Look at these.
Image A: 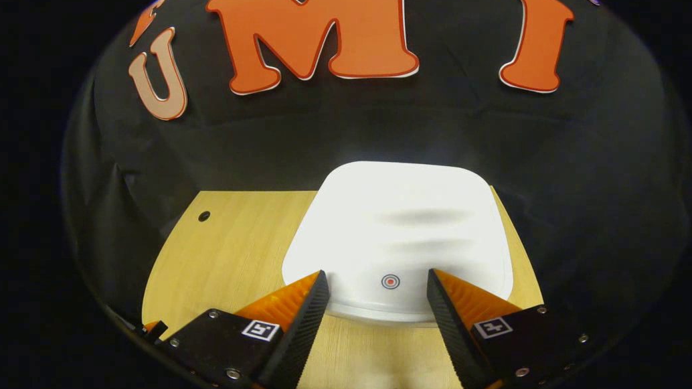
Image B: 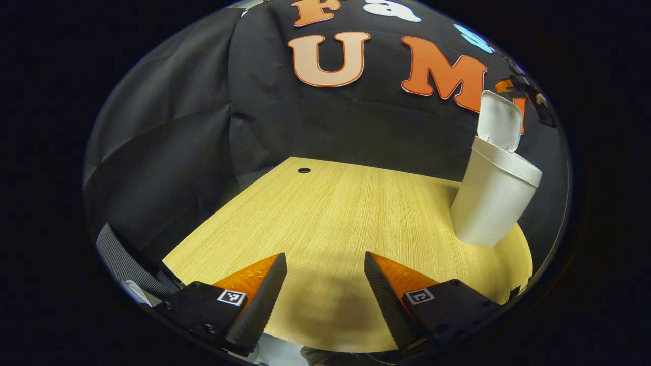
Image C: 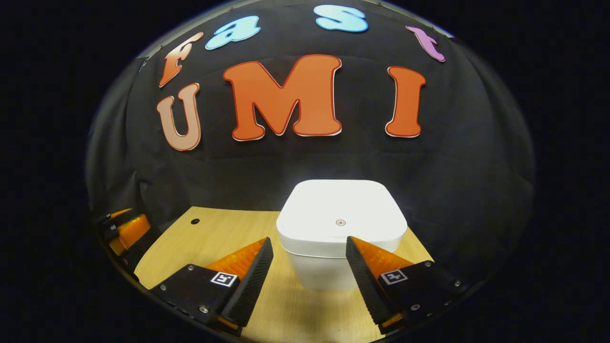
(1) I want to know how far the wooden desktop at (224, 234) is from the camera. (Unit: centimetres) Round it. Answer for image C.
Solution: 51
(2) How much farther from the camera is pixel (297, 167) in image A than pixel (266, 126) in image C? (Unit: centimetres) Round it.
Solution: 12
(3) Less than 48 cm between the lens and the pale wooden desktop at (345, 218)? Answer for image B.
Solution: yes
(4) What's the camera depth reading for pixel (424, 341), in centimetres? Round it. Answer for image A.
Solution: 29
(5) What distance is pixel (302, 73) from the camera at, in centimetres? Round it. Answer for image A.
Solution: 30
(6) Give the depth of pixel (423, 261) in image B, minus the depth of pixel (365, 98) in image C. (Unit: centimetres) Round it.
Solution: -12
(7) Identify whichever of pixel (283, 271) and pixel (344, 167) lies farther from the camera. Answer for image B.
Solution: pixel (344, 167)
